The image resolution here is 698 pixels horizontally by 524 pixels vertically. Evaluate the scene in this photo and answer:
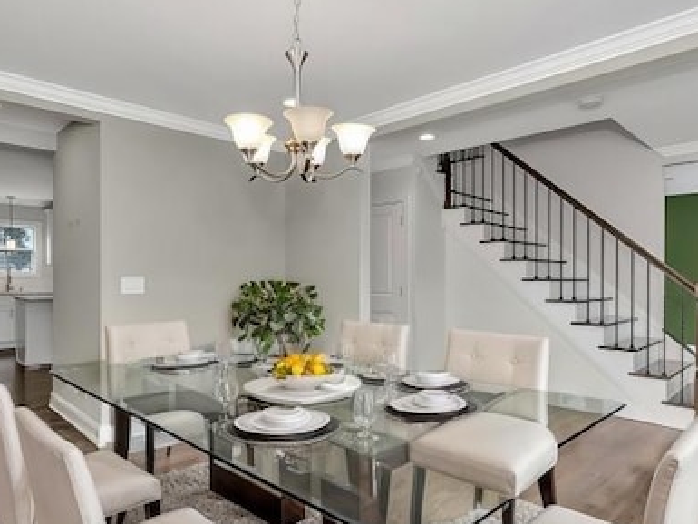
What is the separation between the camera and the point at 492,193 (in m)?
6.23

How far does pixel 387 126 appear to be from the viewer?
4.10 metres

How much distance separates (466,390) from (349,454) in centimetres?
91

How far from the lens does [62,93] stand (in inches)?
138

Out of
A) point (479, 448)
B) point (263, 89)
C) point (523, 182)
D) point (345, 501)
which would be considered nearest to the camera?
point (345, 501)

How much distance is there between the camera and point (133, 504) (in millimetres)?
1899

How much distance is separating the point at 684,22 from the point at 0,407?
3.31m

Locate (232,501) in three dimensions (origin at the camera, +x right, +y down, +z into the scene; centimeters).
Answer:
(-62, 127, 268)

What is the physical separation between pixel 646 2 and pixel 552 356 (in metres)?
3.26

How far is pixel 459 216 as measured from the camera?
560 cm

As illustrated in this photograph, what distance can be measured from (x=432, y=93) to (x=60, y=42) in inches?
91.4

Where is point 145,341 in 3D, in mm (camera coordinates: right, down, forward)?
(-1242, 490, 3097)

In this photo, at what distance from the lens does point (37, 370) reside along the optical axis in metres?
6.24

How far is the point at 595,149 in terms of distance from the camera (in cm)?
565

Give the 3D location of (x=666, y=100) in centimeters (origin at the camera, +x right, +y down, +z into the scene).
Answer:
(220, -112, 375)

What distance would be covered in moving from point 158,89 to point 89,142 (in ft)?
2.67

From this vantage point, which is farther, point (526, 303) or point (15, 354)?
point (15, 354)

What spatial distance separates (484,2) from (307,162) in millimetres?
1112

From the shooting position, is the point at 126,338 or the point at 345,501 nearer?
the point at 345,501

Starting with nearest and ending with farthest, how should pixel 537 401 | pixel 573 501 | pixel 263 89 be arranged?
pixel 537 401, pixel 573 501, pixel 263 89

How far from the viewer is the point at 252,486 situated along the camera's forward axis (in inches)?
102

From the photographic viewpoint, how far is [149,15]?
99.0 inches
